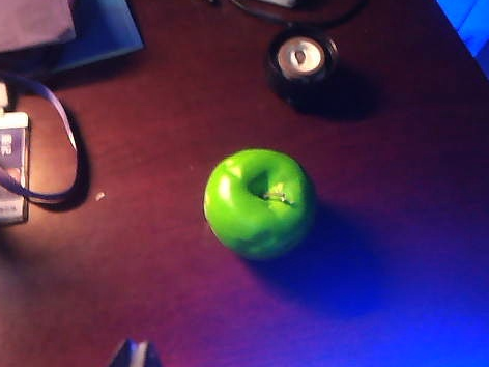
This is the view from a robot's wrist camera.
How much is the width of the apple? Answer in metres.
0.076

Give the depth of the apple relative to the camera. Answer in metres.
0.313

